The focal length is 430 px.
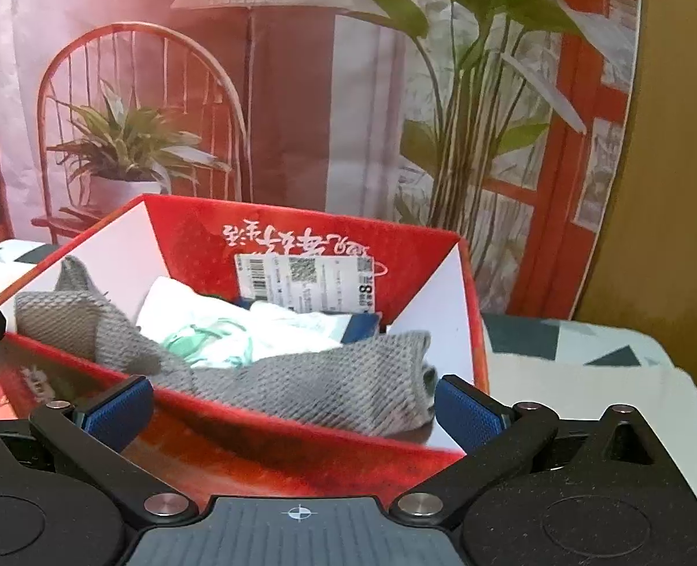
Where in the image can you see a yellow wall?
(690, 104)

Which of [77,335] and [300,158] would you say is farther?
[300,158]

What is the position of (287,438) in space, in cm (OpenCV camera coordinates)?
(-2.6, 6.8, 18.0)

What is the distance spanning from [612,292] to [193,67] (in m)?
0.66

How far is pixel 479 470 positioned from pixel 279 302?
0.37 metres

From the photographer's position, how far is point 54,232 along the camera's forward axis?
2.313 feet

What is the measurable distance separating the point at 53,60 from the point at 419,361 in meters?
0.72

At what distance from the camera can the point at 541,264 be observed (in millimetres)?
538

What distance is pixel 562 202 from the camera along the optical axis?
1.606ft

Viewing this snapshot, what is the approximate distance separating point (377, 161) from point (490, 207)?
150 mm

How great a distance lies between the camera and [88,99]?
0.56 m

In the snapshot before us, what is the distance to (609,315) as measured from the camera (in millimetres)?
540

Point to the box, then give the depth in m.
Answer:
(257, 442), 0.185 m

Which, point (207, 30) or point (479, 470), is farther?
point (207, 30)

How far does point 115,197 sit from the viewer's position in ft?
2.12

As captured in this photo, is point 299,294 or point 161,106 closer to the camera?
point 299,294

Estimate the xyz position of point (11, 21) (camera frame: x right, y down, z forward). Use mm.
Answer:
(-580, -469, 487)

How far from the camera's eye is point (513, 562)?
45 mm

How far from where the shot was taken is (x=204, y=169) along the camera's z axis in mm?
601
